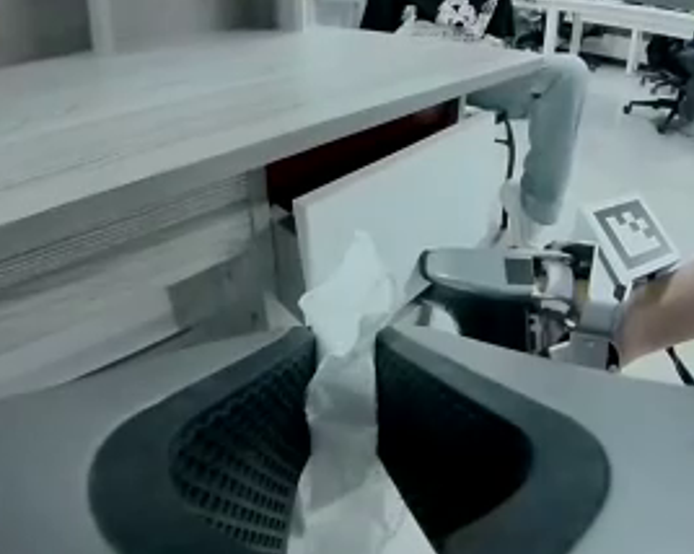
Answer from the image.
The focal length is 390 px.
Point column 76, row 9 is how far from point column 573, row 187 in centimeters?
Answer: 166.1 centimeters
Quick one: depth of point column 55, row 45 in centimeters?
Answer: 36.5 centimeters
How far from the camera would you say point column 573, row 187 is in centimeters?
Answer: 142.6 centimeters
